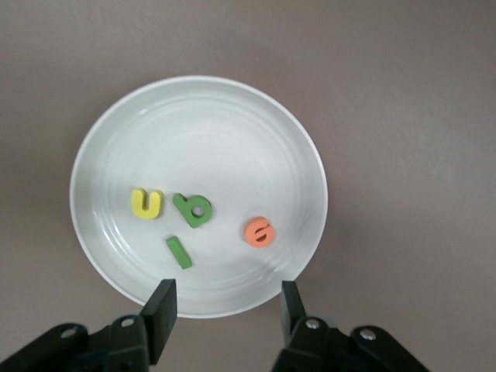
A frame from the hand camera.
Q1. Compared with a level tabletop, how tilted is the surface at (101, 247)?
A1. 38°

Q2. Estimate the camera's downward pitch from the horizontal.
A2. 75°

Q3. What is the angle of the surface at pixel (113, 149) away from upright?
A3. 62°

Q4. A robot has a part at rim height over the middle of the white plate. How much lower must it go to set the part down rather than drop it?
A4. 2.0 cm

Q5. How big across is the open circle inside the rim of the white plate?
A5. 19.1 cm

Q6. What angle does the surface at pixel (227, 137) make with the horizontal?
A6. 6°

